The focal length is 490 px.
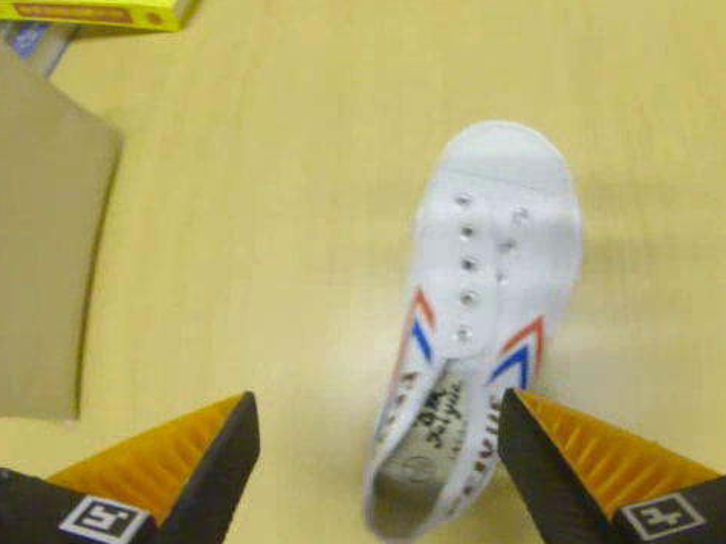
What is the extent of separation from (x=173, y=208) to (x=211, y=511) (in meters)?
0.275

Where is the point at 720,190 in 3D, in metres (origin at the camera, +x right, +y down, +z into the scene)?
(0.209, -0.045, 0.229)

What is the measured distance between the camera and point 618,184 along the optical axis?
249 mm

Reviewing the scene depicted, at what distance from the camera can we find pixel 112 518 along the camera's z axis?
73 mm

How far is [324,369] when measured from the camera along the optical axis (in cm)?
26.6

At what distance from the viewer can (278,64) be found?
350 millimetres

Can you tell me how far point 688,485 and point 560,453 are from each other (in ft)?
0.118

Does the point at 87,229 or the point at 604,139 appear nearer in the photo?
the point at 604,139

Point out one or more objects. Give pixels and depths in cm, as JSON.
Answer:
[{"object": "counter", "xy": [725, 242], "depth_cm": 22.0}]

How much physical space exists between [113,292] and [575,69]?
368mm

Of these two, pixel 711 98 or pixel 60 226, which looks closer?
pixel 711 98

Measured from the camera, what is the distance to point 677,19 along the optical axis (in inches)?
10.71

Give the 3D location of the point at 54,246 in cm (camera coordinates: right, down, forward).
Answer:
(-21.4, -1.0, 29.3)

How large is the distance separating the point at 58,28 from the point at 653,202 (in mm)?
586

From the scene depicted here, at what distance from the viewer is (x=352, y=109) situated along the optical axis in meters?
0.317

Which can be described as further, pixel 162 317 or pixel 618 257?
pixel 162 317

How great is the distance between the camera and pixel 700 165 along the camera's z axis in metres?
0.237

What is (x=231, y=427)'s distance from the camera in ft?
0.430
